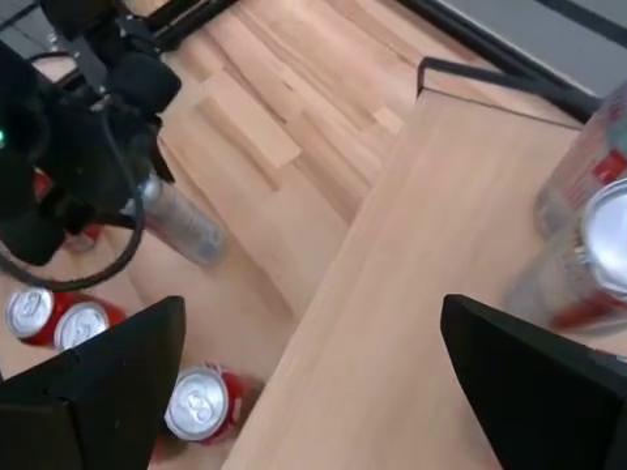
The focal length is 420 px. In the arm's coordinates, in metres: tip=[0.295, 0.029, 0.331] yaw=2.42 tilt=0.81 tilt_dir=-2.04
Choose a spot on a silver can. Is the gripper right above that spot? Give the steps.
Silver can: at (611, 278)
Spot straight below the gripper: (369, 382)
Error right in the image ≈ 0.099 m
Error up in the image ≈ 0.022 m
Image right, in the arm's axes = (cos(yaw), sin(yaw)) = (cos(2.42), sin(2.42)) = (-0.751, 0.661)
Image up, in the arm's axes = (-sin(yaw), cos(yaw)) = (-0.661, -0.751)
Move = error right * image right + error up * image up = 0.099 * (-0.751, 0.661) + 0.022 * (-0.661, -0.751) = (-0.089, 0.049) m
Goal = tip + move = (0.295, 0.029) + (-0.089, 0.049) = (0.206, 0.078) m
Length of the move = sqrt((-0.089)^2 + 0.049^2) = 0.102 m
Lined up (within 0.02 m)? 0.102 >= 0.02, so no
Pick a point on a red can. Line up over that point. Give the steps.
Red can: at (217, 393)
Spot straight below the gripper: (369, 382)
Error right in the image ≈ -0.119 m
Error up in the image ≈ -0.003 m
Image right, in the arm's axes = (cos(yaw), sin(yaw)) = (cos(2.42), sin(2.42)) = (-0.751, 0.661)
Image up, in the arm's axes = (-sin(yaw), cos(yaw)) = (-0.661, -0.751)
Move = error right * image right + error up * image up = -0.119 * (-0.751, 0.661) + (-0.003) * (-0.661, -0.751) = (0.091, -0.076) m
Goal = tip + move = (0.295, 0.029) + (0.091, -0.076) = (0.386, -0.047) m
Length of the move = sqrt(0.091^2 + (-0.076)^2) = 0.119 m
Lined up to begin with (within 0.02 m)? 0.119 >= 0.02, so no
